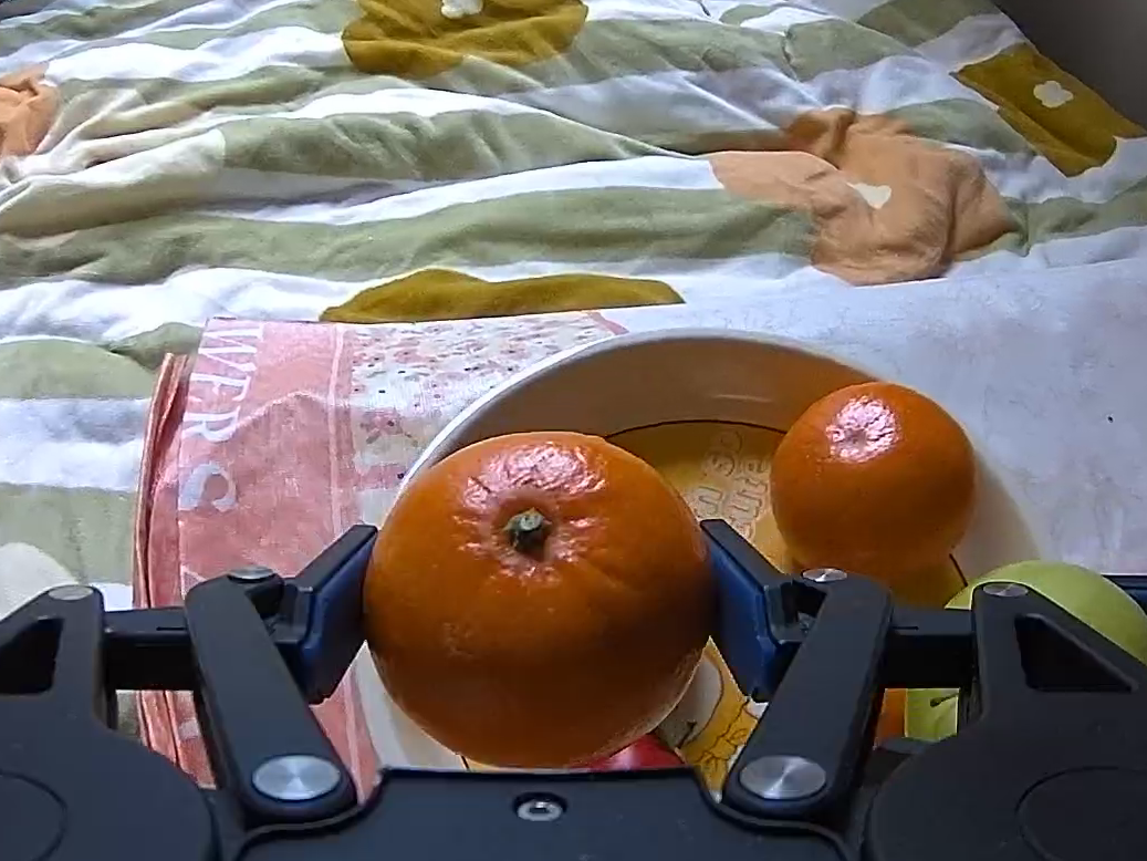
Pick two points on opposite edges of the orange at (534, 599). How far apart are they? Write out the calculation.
Physical size: about 5.2 cm
Endpoints: (365, 599), (712, 599)
Size in pixels = 712 - 365 = 347 px
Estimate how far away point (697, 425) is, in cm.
27.0
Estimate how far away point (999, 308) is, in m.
0.33
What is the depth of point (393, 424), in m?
0.28
